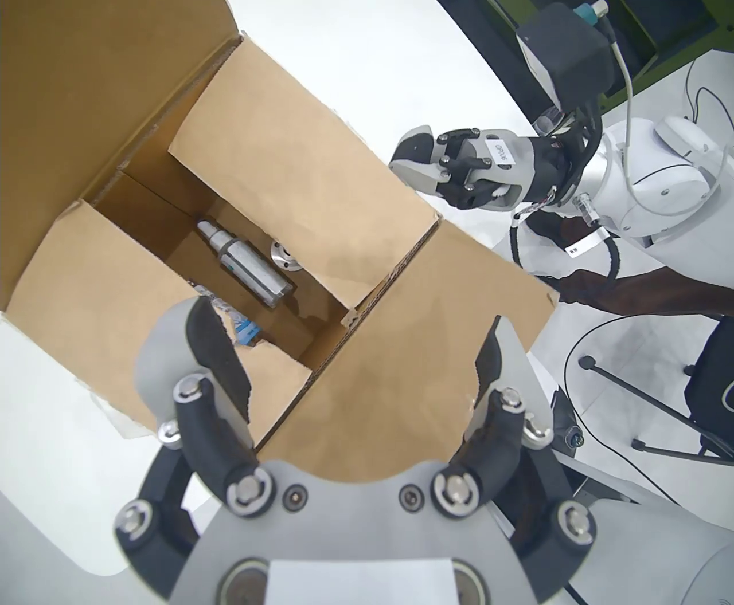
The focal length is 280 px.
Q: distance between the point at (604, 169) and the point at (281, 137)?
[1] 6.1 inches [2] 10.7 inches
2
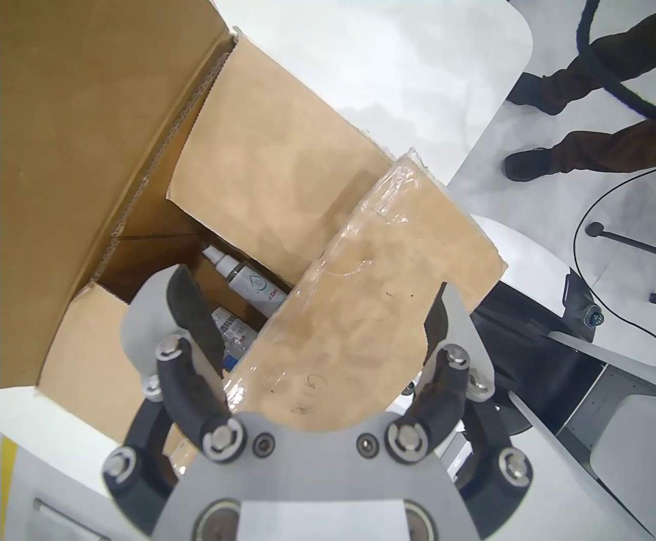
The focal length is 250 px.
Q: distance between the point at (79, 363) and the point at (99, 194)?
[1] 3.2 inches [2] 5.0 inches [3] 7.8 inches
2
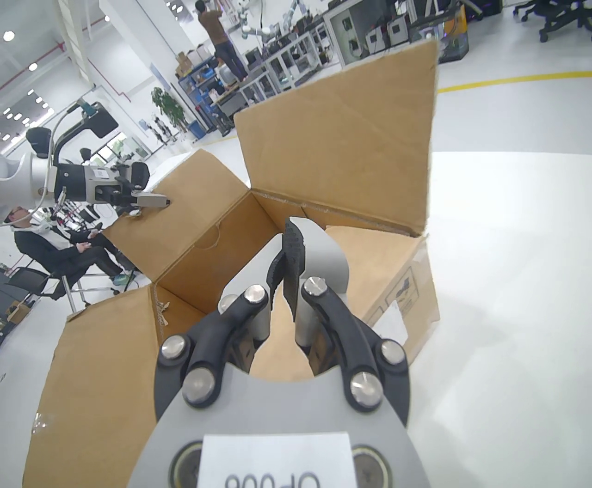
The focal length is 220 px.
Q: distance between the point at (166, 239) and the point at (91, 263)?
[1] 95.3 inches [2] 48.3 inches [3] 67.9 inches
1
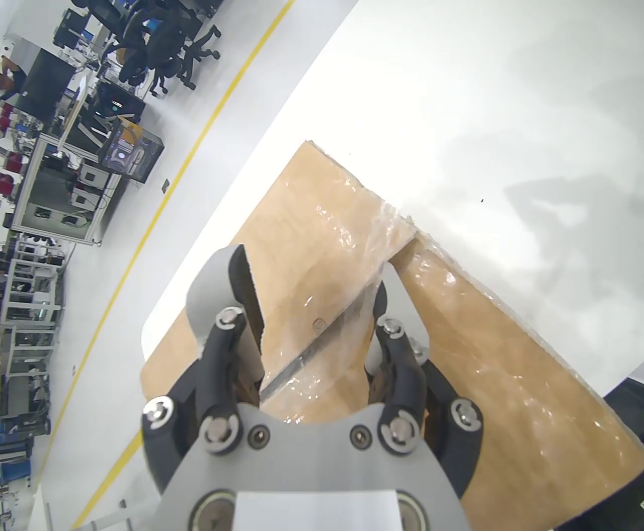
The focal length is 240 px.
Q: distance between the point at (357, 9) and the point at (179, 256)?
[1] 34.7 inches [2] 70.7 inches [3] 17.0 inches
2
